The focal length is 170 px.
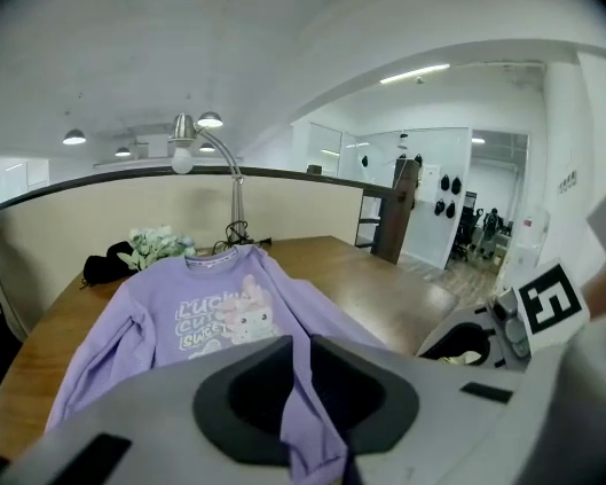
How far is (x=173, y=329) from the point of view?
0.218 metres

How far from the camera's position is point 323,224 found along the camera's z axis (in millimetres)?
816

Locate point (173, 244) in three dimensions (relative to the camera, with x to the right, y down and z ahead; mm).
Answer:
(-342, 3, 392)

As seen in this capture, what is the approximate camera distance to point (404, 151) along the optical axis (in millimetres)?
2899

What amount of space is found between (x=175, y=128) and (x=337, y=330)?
0.494m

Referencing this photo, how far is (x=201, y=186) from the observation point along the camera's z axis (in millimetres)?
510

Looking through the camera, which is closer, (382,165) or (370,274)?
(370,274)

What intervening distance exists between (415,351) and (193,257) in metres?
0.501

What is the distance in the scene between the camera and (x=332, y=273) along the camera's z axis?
480 millimetres

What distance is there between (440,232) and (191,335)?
11.186 ft

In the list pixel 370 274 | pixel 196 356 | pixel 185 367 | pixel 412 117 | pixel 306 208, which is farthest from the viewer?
pixel 412 117

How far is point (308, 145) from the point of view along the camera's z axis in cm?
328.6

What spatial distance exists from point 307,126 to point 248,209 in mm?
3349

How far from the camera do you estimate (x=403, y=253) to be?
10.050 ft

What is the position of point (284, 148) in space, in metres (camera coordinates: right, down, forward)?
(-0.374, -1.976, 3.383)

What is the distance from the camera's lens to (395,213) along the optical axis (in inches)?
50.68

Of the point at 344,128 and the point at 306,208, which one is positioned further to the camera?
the point at 344,128

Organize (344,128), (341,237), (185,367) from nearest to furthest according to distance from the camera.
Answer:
(185,367), (341,237), (344,128)

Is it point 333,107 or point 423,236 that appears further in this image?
point 333,107

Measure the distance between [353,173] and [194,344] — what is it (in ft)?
14.803

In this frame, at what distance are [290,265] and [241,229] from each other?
181mm

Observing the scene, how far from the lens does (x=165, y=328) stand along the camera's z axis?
214 mm

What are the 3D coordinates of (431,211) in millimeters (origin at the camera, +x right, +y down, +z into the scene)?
(2228, -559, 2613)
